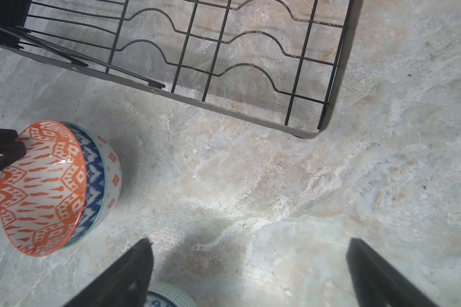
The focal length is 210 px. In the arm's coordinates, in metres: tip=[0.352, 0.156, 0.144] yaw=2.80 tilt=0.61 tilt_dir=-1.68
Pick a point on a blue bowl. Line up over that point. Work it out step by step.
Blue bowl: at (170, 300)
Spot straight below the gripper: (274, 199)
Offset right in the picture: about -0.087 m
Offset up in the picture: about -0.074 m
Picture right, in the arm's axes = (cos(yaw), sin(yaw)) = (cos(2.80), sin(2.80)) = (-0.942, 0.335)
Picture up, in the arm's axes = (-sin(yaw), cos(yaw)) = (-0.335, -0.942)
Move = offset right * picture right + offset up * picture up = -0.087 * (-0.942, 0.335) + (-0.074) * (-0.335, -0.942) = (0.107, 0.041) m
Target = tip + move = (0.352, 0.156) + (0.107, 0.041) = (0.459, 0.197) m
Distance to move = sqrt(0.107^2 + 0.041^2) = 0.115 m
Lined up already (within 0.02 m)? 0.115 >= 0.02, so no
